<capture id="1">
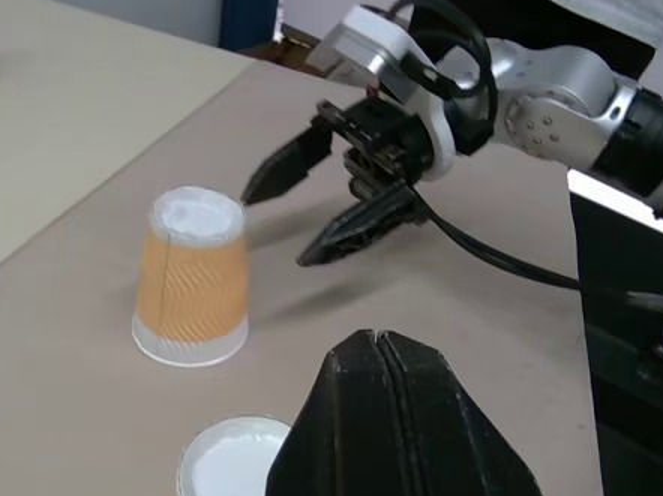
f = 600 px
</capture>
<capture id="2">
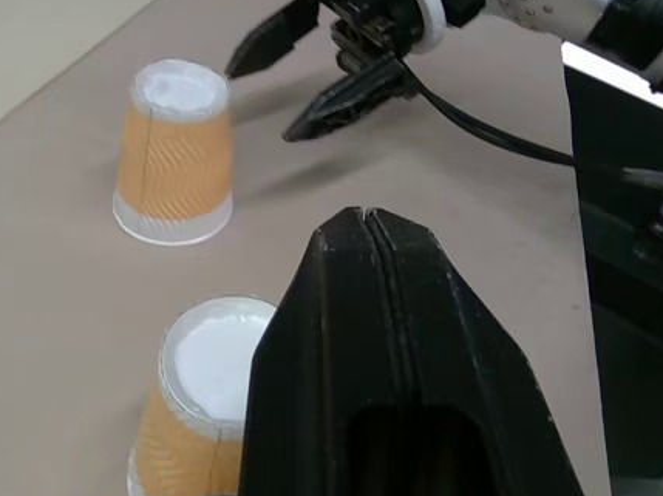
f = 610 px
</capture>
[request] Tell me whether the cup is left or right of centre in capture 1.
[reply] left
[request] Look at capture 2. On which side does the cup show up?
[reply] left
